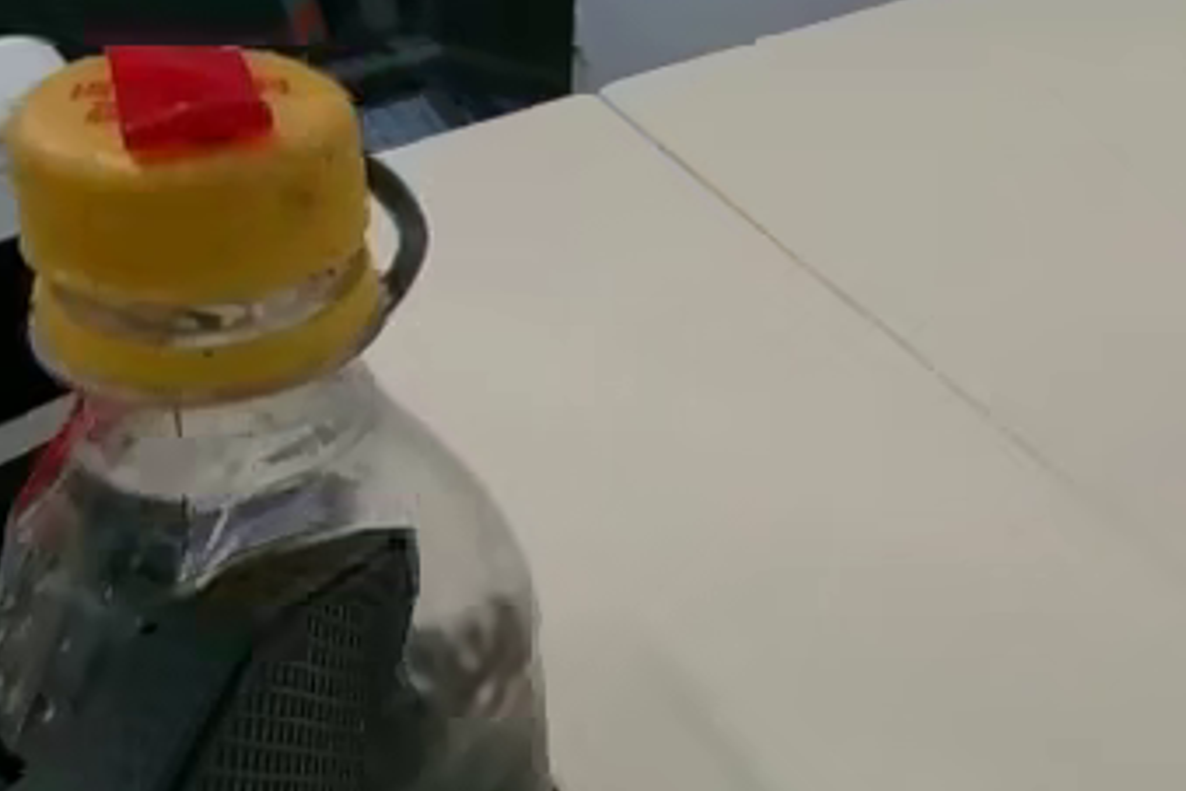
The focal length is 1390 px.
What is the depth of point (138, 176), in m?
0.103
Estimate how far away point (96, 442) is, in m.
0.122
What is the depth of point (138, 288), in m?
0.107
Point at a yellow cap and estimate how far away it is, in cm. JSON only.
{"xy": [145, 236], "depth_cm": 10.5}
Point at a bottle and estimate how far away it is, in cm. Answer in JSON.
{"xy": [190, 176], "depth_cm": 10.4}
